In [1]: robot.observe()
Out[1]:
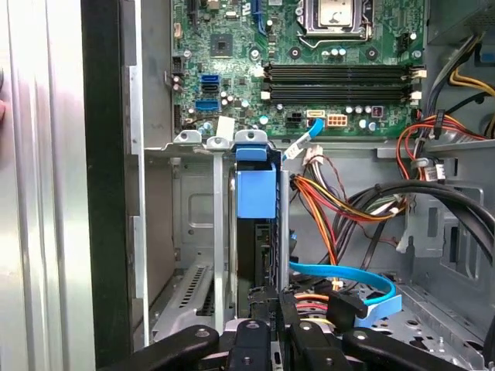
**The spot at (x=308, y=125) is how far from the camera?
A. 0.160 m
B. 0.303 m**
B

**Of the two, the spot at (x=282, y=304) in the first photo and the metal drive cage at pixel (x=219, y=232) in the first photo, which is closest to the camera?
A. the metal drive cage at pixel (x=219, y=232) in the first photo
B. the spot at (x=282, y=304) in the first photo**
B

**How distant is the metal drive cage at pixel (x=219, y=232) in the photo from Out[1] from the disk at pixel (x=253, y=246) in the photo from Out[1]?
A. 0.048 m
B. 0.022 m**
B

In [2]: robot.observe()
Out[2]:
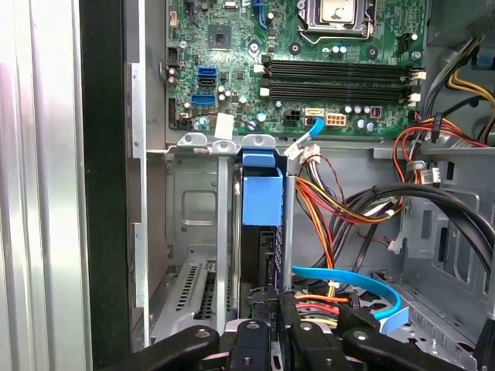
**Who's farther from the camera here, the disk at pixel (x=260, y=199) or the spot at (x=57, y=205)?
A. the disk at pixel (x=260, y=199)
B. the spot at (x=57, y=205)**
B

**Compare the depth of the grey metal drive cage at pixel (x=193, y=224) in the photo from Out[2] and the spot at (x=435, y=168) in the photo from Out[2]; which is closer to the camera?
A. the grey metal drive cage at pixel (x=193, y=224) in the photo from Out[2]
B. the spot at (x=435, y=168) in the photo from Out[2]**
B

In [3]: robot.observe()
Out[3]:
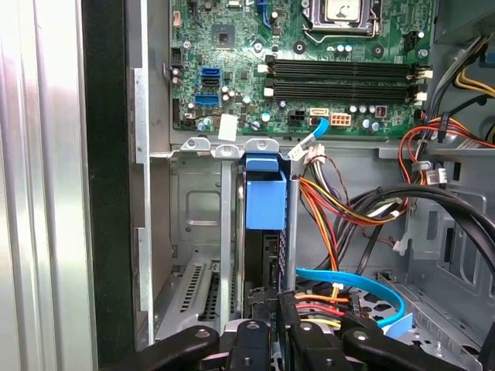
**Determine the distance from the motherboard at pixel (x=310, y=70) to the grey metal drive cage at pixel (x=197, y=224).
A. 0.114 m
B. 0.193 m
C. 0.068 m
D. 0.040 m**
B

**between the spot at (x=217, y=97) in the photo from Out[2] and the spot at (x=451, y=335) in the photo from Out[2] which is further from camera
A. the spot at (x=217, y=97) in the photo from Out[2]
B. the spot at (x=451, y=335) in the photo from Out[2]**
A

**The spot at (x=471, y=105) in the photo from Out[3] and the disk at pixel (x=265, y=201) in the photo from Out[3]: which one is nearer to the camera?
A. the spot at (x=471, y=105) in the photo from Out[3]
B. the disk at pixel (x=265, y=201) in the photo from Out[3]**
B

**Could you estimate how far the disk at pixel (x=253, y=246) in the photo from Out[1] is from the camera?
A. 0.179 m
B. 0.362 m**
A

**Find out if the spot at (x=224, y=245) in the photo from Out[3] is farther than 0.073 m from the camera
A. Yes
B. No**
A

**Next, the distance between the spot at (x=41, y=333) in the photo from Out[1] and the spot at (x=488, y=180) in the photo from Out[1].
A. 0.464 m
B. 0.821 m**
A

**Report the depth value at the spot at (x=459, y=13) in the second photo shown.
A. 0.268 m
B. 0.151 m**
A

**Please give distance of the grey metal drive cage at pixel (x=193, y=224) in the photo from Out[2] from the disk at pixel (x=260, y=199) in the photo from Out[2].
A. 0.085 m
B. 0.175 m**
B

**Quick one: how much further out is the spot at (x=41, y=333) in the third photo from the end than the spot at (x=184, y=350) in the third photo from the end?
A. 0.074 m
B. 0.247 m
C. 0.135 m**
B

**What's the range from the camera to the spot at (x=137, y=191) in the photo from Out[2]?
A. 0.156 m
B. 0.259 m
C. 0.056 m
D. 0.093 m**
A

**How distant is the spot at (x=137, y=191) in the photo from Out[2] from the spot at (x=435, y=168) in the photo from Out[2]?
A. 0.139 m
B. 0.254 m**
B

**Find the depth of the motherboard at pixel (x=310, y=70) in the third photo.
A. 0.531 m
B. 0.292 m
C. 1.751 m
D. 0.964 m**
B

